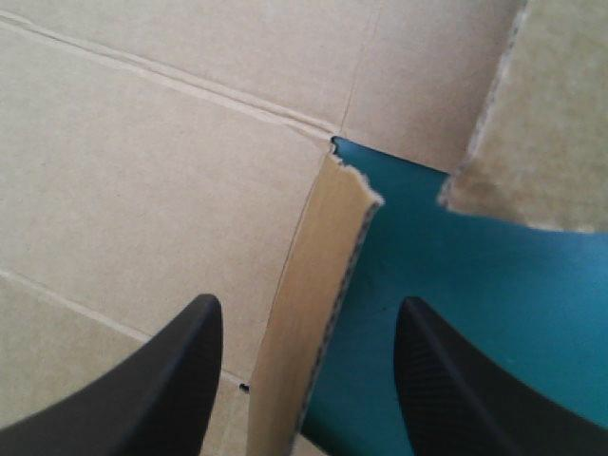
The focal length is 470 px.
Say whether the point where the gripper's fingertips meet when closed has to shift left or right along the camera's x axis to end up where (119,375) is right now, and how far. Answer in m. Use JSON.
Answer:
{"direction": "left", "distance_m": 0.033}

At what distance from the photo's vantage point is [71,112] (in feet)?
0.66

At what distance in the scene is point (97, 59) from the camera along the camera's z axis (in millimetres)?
193

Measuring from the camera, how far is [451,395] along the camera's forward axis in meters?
0.08

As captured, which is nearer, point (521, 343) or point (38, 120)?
point (521, 343)

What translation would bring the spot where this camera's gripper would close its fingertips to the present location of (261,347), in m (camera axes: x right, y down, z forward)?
(-0.018, 0.025, 0.067)

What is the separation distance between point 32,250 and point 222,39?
13.1 cm

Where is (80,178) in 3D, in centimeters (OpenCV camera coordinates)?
(-9.6, -1.2, 20.4)

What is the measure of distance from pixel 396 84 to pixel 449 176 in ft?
0.12

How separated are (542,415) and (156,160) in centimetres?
16.3

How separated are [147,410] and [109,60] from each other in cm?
16.1

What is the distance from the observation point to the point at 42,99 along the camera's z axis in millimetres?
203

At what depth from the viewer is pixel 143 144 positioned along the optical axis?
0.19 metres

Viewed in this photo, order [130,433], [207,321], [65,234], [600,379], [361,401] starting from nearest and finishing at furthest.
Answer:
[130,433], [207,321], [600,379], [361,401], [65,234]

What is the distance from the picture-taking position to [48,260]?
215 millimetres

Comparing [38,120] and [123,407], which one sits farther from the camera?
[38,120]

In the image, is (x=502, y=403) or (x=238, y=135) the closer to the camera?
(x=502, y=403)

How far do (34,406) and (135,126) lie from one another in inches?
5.89

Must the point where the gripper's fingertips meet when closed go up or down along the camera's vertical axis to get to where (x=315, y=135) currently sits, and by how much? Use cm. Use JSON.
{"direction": "up", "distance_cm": 5.8}

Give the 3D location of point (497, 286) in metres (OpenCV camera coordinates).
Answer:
(0.067, 0.028, 0.162)

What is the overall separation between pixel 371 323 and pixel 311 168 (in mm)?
63

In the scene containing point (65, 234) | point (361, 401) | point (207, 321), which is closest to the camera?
point (207, 321)

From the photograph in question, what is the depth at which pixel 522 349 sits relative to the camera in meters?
0.16

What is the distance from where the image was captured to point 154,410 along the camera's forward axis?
2.84 inches

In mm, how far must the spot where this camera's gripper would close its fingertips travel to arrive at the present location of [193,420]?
36

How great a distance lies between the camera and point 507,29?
15.1cm

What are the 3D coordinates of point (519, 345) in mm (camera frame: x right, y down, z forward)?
(75, 48, 163)
